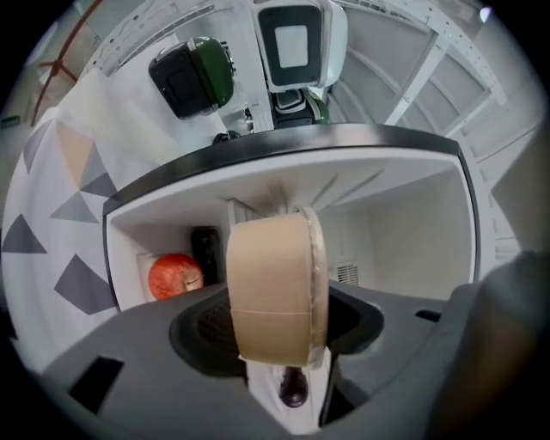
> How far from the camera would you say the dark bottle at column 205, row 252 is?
It's 23.4 centimeters away.
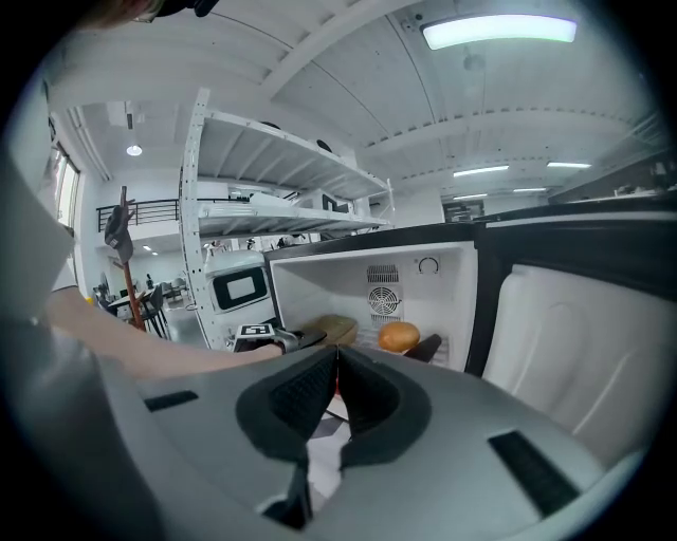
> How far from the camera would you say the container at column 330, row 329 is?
It's 38.0 centimeters away.
